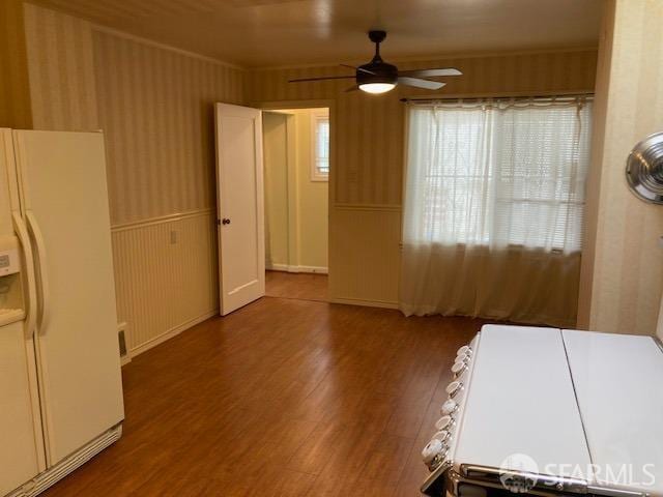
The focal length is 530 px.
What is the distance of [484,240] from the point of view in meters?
5.03

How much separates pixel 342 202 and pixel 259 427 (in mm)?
2910

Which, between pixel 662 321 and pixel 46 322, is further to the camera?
pixel 46 322

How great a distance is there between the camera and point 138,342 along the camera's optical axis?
14.1 ft

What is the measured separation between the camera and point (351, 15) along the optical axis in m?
3.54

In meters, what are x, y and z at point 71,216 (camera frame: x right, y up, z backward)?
(-1.24, 0.15, -2.55)

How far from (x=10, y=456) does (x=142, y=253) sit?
7.06ft

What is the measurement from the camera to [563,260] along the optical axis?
4793 mm

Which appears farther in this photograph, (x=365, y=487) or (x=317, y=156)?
(x=317, y=156)

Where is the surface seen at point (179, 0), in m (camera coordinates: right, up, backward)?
(-0.77, 1.25, -2.70)

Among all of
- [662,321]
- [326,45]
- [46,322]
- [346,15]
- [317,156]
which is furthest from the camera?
[317,156]

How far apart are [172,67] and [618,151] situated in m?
3.63

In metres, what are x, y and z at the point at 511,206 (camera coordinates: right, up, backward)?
(1.65, 0.38, -4.88)

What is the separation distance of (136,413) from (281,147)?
14.6ft

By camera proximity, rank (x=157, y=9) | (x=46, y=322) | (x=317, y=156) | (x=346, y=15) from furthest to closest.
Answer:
(x=317, y=156)
(x=346, y=15)
(x=157, y=9)
(x=46, y=322)

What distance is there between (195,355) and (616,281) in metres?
3.10

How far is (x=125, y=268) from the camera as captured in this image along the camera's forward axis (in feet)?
13.5

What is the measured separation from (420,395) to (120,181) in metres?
2.69

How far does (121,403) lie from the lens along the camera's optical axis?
296 cm

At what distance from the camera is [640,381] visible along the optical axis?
5.28 feet

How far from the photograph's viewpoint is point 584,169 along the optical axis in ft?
15.0

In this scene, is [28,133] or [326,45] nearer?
[28,133]

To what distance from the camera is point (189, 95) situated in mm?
4781
